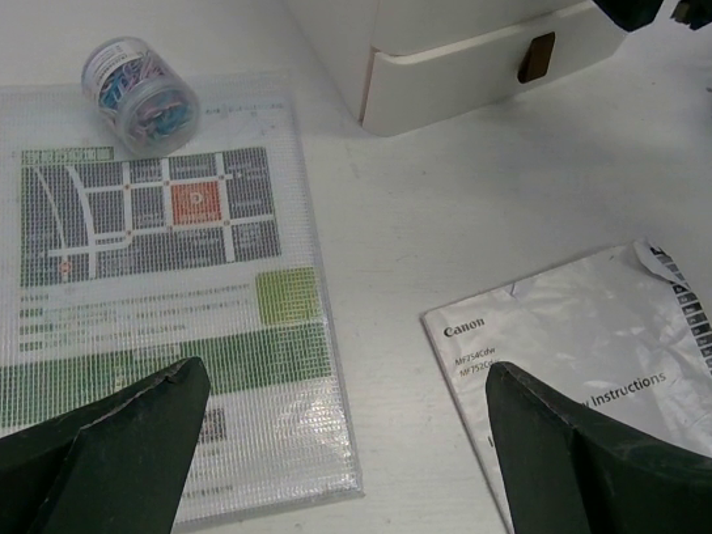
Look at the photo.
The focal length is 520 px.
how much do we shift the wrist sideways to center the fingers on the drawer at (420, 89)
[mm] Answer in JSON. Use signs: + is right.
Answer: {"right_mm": 44}
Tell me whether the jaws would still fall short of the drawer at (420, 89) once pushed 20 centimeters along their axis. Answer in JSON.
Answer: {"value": true}
